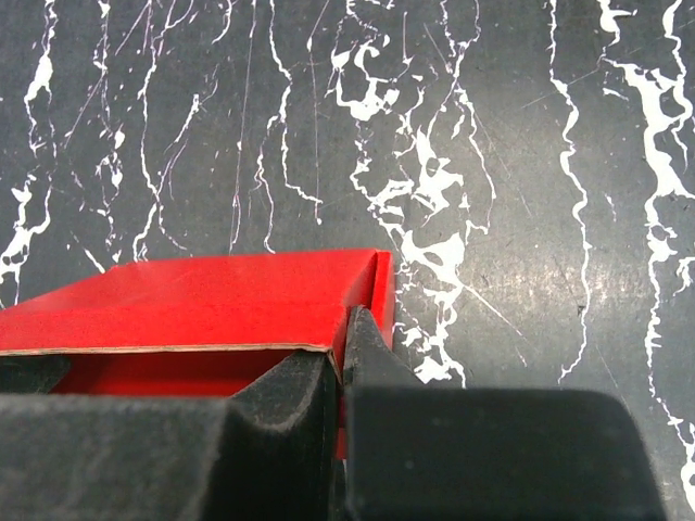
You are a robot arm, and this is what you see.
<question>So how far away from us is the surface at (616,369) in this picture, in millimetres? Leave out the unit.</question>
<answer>184</answer>
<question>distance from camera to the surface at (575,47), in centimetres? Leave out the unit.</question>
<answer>21.2</answer>
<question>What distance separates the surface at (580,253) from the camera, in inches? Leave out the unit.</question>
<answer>7.7</answer>
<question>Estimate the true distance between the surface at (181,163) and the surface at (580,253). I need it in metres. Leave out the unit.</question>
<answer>0.195</answer>
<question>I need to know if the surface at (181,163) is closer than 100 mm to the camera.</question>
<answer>No</answer>
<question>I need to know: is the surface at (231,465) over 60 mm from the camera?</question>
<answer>No</answer>
